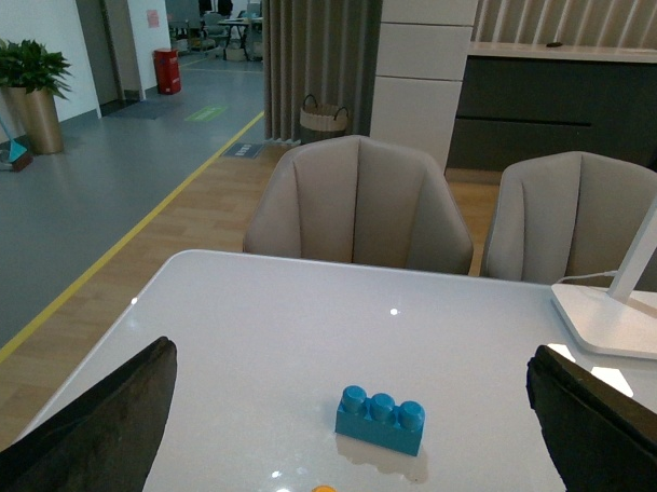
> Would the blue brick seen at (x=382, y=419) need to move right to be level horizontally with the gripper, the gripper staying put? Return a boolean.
false
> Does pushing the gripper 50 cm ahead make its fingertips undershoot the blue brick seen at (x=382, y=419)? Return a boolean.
false
